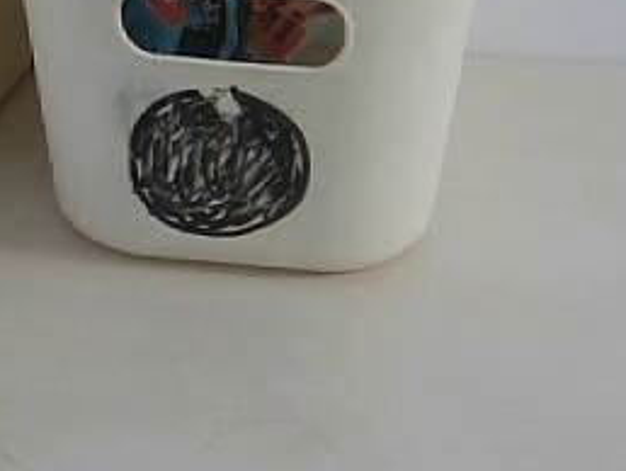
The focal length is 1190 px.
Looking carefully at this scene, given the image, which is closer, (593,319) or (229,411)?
(229,411)

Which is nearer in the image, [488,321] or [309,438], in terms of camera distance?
[309,438]

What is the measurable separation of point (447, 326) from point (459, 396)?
41 millimetres

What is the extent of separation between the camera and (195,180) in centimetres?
44.9

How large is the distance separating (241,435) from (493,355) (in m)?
0.103

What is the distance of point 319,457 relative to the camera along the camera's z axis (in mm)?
388

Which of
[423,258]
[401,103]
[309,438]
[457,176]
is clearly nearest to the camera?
[309,438]

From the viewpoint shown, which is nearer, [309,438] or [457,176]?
[309,438]

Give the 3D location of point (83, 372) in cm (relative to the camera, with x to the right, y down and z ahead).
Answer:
(-8.1, 4.8, 42.0)

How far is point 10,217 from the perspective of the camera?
0.504m

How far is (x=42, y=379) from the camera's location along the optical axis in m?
0.416

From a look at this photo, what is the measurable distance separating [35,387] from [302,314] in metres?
0.103

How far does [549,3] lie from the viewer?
0.648 meters

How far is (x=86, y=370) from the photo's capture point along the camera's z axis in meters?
0.422

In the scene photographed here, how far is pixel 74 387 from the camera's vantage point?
0.413 meters

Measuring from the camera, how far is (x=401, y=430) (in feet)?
1.314

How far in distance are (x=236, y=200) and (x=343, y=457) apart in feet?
0.373

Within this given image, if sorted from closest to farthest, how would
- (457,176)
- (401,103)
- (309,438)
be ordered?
1. (309,438)
2. (401,103)
3. (457,176)

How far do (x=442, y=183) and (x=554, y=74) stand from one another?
5.57 inches

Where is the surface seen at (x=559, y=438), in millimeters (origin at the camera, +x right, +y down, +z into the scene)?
(84, 69, 401)

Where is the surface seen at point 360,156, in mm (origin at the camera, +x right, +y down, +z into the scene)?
(17, -29, 440)

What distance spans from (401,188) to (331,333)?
0.062 meters

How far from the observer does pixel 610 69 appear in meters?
0.659
